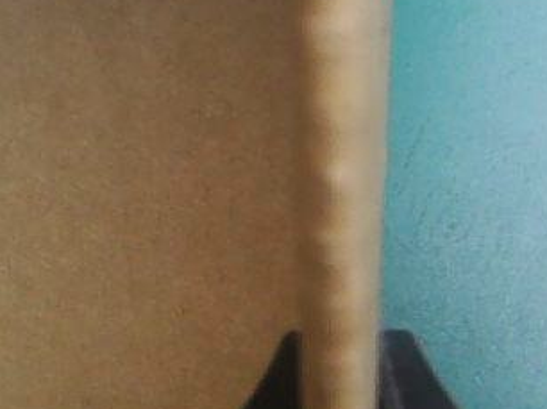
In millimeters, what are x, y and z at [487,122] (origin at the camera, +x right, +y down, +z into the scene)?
(110, -42, 449)

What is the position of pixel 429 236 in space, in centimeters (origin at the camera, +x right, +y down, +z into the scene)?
(7.8, 1.6, 43.7)

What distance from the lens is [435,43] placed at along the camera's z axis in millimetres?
470

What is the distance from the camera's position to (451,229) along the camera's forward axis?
43.6 centimetres

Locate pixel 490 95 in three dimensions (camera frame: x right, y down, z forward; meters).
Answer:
(0.113, -0.057, 0.453)

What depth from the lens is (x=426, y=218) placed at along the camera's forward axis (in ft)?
1.444

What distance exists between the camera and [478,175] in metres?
0.441

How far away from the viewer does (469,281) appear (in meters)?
0.425

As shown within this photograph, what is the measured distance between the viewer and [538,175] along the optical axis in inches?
17.06

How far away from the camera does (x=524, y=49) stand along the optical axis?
1.499 ft

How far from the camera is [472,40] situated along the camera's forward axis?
1.526 ft

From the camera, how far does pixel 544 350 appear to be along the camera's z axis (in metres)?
0.407
